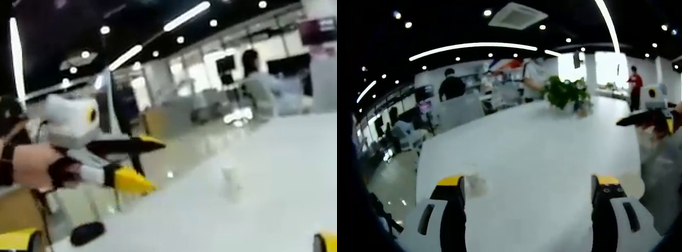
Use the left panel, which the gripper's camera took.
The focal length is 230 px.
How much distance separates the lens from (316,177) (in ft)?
1.50

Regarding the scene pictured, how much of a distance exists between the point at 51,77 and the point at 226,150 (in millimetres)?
5372

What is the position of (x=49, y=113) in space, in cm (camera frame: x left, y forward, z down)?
(16.6, 29.9, -1.8)

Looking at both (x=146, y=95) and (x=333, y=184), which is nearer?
(x=333, y=184)

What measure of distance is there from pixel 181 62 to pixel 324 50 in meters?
3.26

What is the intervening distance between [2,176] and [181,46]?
5.20 meters

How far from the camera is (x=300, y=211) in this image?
14.52 inches

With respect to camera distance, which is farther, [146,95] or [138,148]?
[146,95]

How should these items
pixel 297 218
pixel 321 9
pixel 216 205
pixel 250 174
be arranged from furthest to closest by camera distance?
pixel 321 9 → pixel 250 174 → pixel 216 205 → pixel 297 218

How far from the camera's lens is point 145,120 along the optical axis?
5267mm

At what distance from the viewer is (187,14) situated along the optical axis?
4.45m

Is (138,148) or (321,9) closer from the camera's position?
(138,148)

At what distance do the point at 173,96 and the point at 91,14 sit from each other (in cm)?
464.5

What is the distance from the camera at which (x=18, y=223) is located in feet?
4.73

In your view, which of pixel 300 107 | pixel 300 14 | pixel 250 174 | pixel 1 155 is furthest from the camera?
pixel 300 14

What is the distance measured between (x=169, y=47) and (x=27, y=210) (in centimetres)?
448.6

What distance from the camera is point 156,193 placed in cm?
69.1

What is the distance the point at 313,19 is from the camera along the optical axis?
89.75 inches

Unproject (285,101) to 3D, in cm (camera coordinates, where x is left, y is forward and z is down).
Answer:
(-117.5, 213.8, -25.1)

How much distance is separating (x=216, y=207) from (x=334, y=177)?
0.939 ft

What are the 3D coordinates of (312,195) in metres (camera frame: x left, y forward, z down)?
(-0.295, 0.401, 0.142)

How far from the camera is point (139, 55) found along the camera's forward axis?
5.11 metres

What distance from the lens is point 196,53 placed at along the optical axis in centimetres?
512.0
